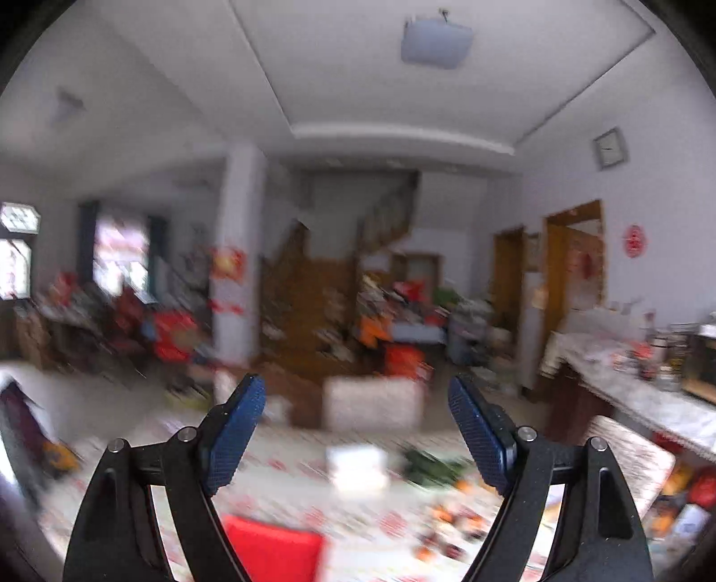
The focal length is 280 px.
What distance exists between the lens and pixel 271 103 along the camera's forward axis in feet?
6.242

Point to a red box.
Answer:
[272, 548]

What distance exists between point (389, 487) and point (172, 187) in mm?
5132

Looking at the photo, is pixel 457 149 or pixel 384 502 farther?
pixel 457 149

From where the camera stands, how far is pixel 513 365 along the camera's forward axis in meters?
3.062

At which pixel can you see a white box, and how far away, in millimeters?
(355, 466), 629 millimeters

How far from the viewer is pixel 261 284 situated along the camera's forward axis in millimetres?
3612

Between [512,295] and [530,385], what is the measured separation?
142.6 centimetres

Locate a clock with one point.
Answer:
[609, 148]

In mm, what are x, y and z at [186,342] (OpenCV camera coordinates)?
(-1814, 524, 2475)

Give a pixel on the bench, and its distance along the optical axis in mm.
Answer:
[313, 515], 484 mm

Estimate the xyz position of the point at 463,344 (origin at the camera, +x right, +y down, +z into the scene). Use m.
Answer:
(1.649, 0.829, 4.027)

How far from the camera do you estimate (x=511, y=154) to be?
8.440 feet

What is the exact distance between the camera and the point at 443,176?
4.083 m

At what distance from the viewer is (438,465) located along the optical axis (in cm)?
62.3

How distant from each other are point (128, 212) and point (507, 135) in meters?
6.823

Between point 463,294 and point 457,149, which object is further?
point 463,294

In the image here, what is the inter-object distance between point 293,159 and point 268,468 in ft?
12.008

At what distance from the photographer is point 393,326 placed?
3180 mm

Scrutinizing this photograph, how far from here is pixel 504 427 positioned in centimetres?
7.0

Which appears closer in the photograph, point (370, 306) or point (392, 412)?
point (392, 412)
